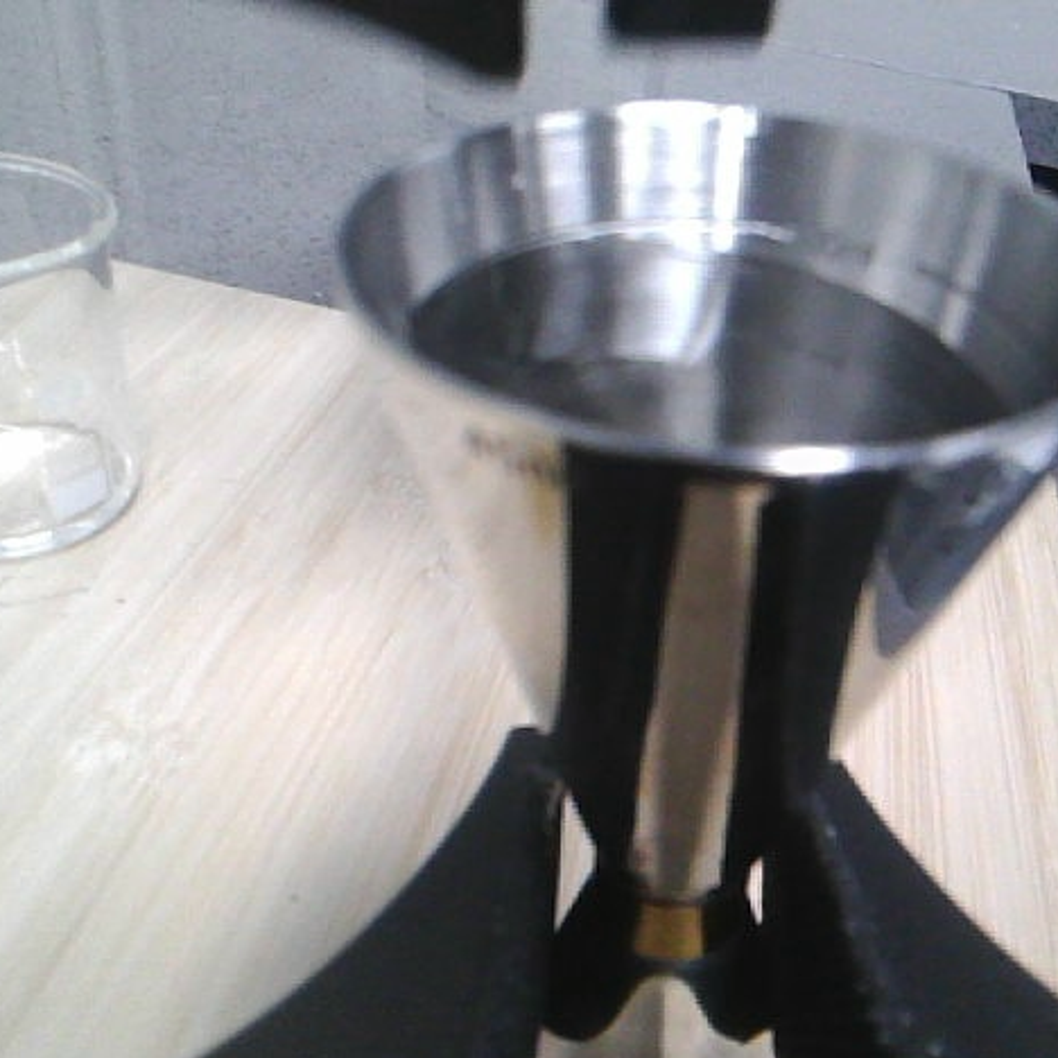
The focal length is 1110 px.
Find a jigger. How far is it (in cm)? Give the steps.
Pixel: (740, 367)
Edge pixels: (745, 110), (757, 1035)
Apparent span = √((757 - 745)² + (1035 - 110)²) = 925 px
True span ≈ 9.2 cm
Depth = focal length × true span / apparent span = 1110 × 9.2 / 925 = 11.0 cm
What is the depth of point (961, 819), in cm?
21.1
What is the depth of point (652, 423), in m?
0.104
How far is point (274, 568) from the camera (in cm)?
23.7
